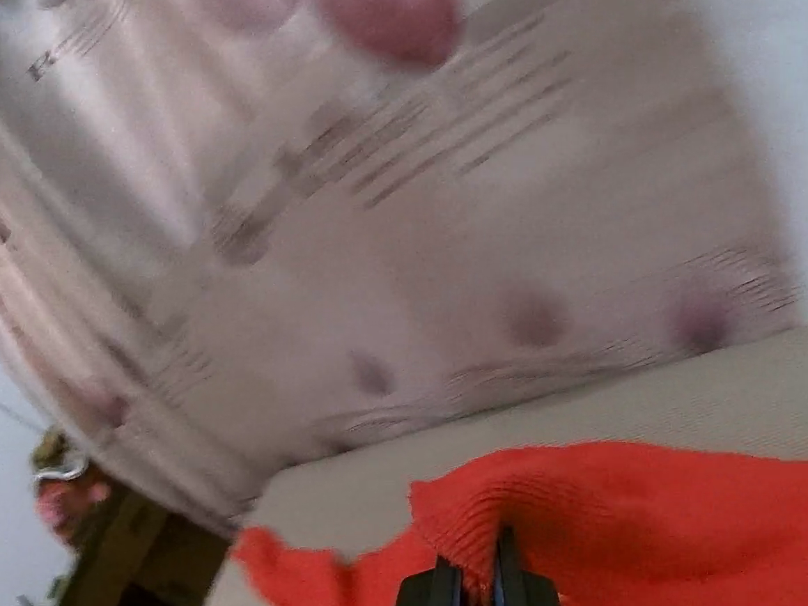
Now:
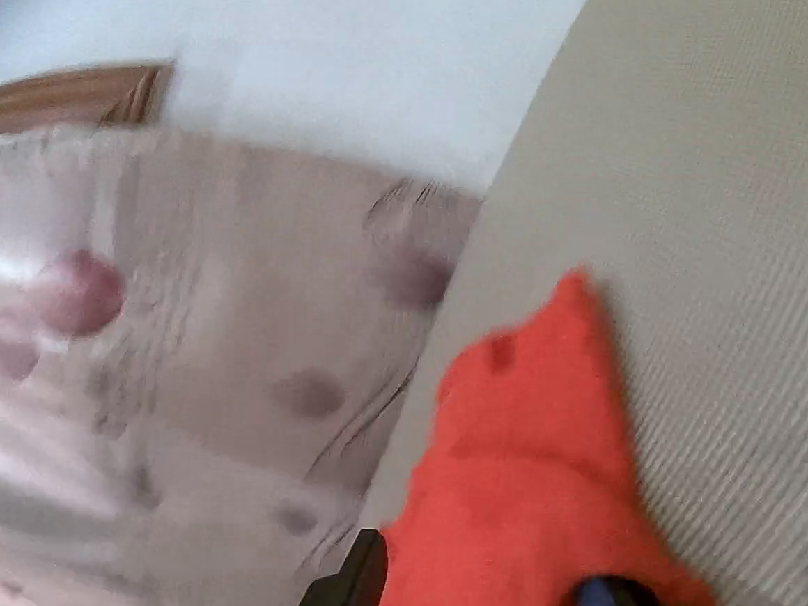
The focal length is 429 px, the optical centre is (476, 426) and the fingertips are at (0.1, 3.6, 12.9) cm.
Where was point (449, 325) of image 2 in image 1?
[686, 378]
